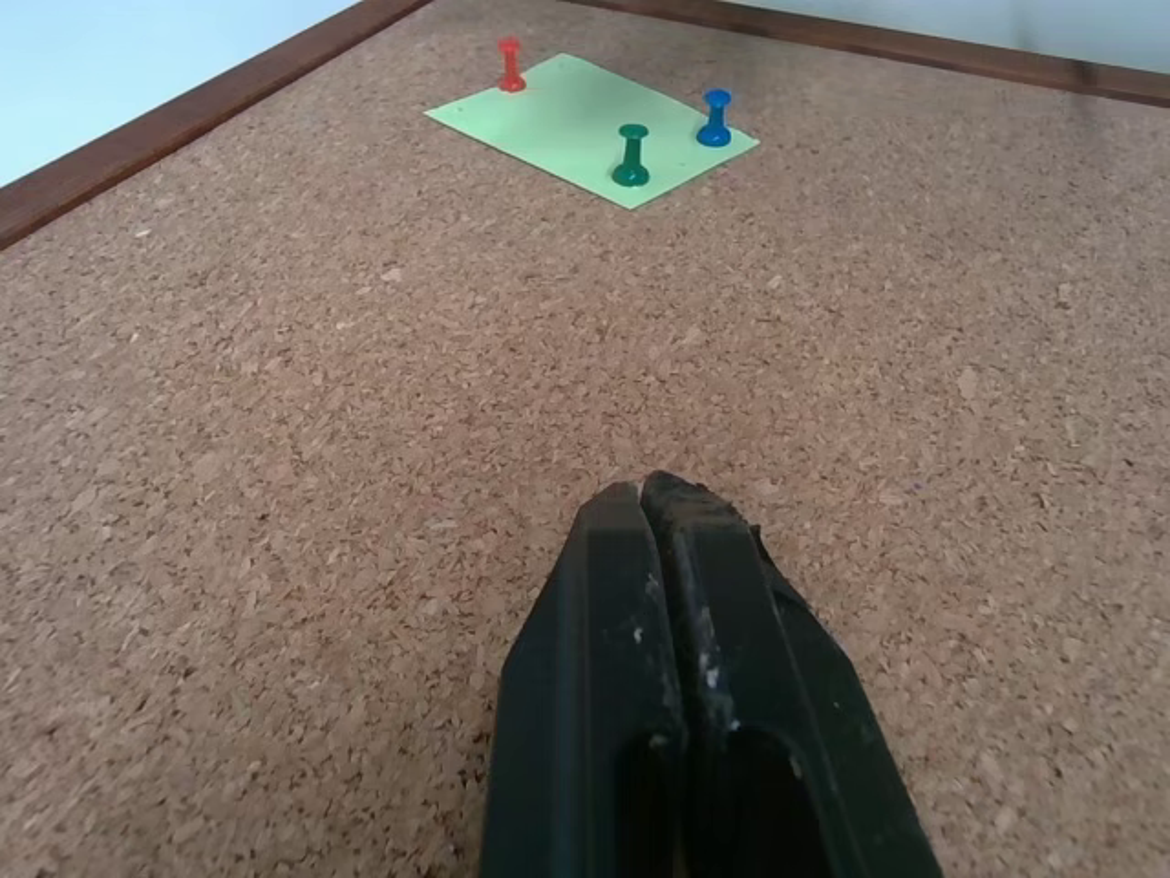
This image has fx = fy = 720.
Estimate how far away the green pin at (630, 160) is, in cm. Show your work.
Physical size: about 1.4 cm
Edges: (630, 125), (630, 187)
Size in pixels = 187 - 125 = 62 px
Depth = focal length * physical size / size in pixels = 720 * 1.4 / 62 = 16.3 cm
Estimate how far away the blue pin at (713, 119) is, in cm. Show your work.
Physical size: about 1.4 cm
Edges: (713, 90), (713, 147)
Size in pixels = 147 - 90 = 57 px
Depth = focal length * physical size / size in pixels = 720 * 1.4 / 57 = 17.7 cm
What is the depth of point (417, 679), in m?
0.091
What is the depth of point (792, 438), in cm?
11.8
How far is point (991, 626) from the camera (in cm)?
9.7
